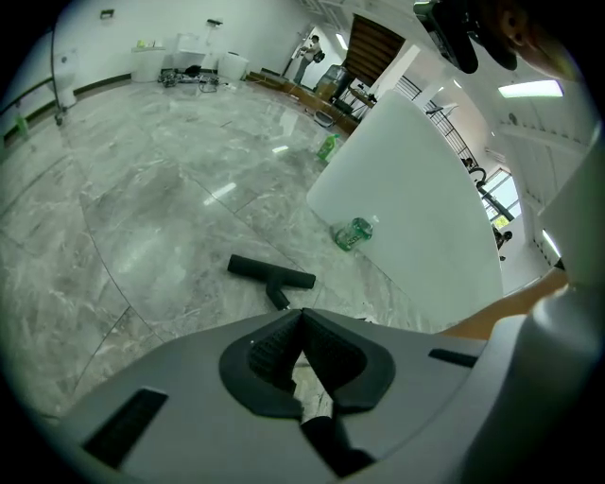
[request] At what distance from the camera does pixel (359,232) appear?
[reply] The camera is 20.8 inches from pixel (359,232).
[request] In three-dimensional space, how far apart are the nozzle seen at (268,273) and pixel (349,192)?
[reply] Roughly 17.0 inches.
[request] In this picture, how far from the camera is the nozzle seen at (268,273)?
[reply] The nozzle seen at (268,273) sits about 15.1 inches away.
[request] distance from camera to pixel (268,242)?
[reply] 18.6 inches or so.
